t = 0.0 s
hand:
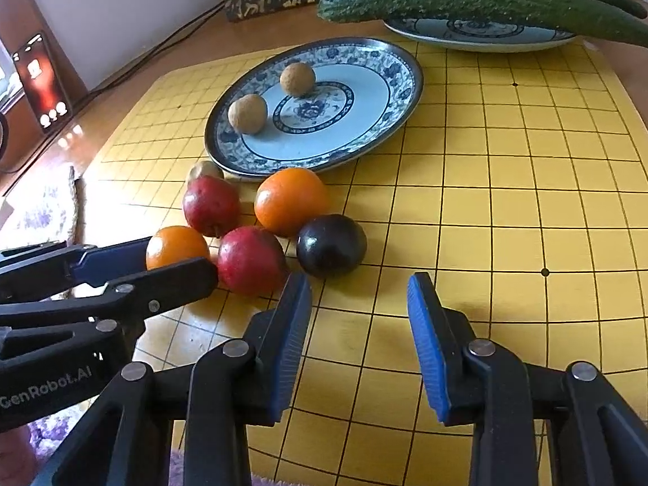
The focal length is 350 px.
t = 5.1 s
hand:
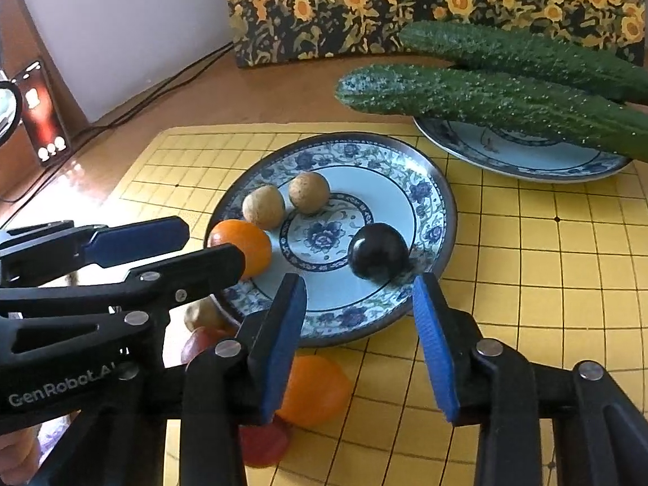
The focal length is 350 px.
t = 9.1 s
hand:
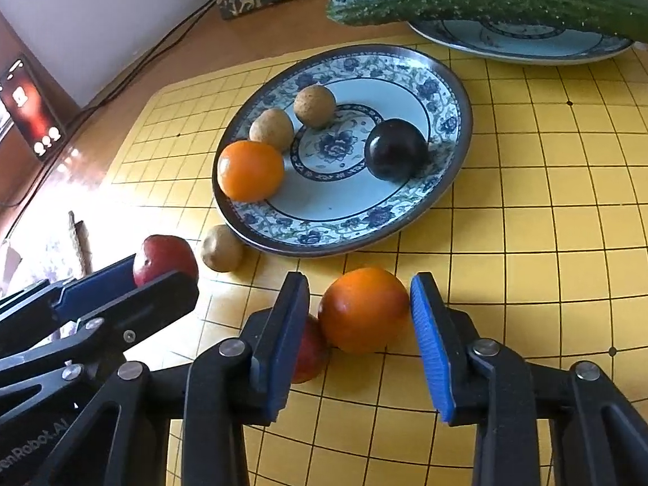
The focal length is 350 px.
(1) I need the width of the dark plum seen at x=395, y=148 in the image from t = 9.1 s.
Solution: Something like 3.0 cm.
